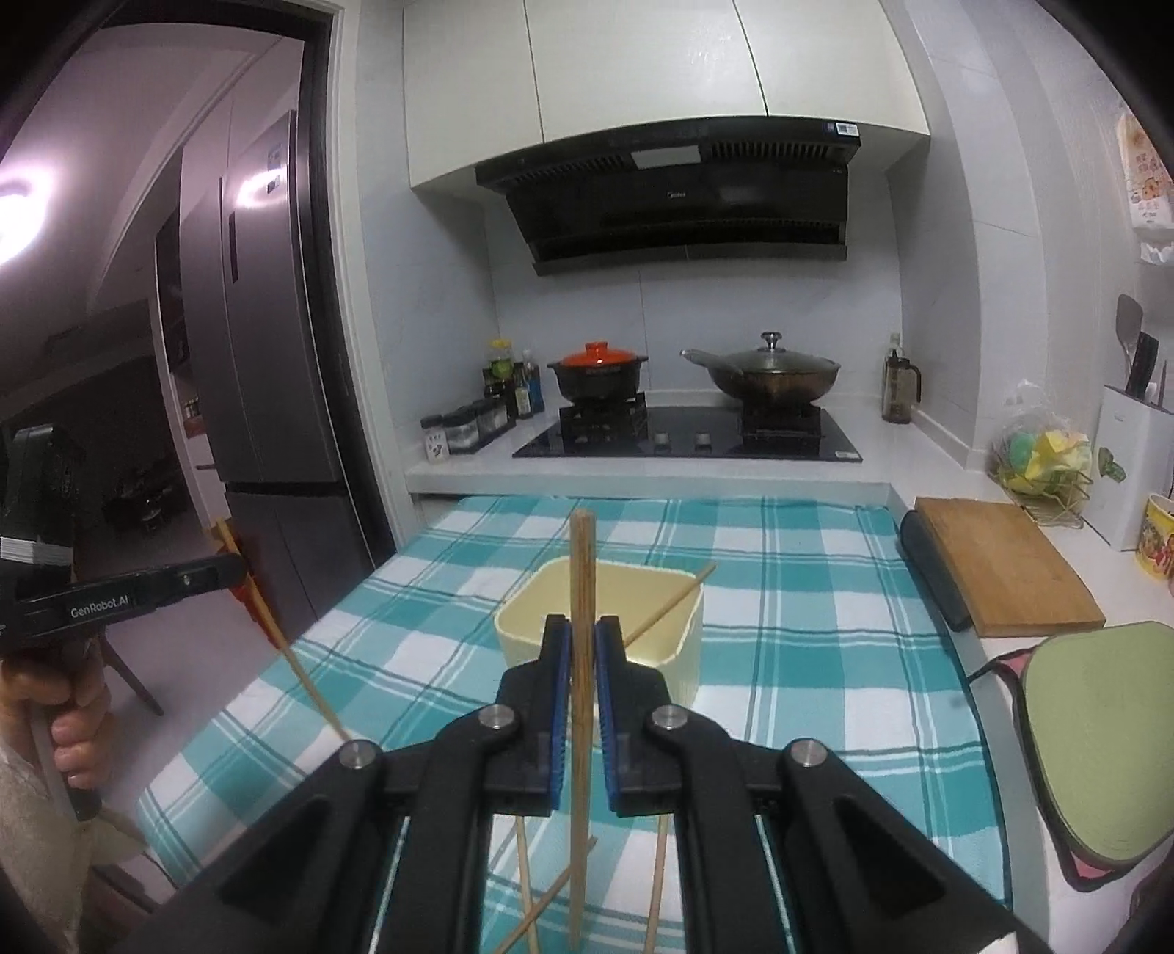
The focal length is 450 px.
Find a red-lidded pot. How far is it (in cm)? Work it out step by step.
Pixel: (601, 372)
Endpoints: (556, 373), (639, 370)
Size in the image = √((639 − 556)² + (373 − 370)²) = 83 px
True size ≈ 20.0 cm
Depth = focal length × true size ÷ size in the image = 450 × 20.0 ÷ 83 = 108.4 cm
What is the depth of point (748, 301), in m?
1.109
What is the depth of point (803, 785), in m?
0.061
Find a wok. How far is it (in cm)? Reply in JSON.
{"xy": [772, 376], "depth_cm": 82.5}
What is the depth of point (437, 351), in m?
1.093
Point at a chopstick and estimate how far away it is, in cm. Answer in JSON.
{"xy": [682, 594], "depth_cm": 39.4}
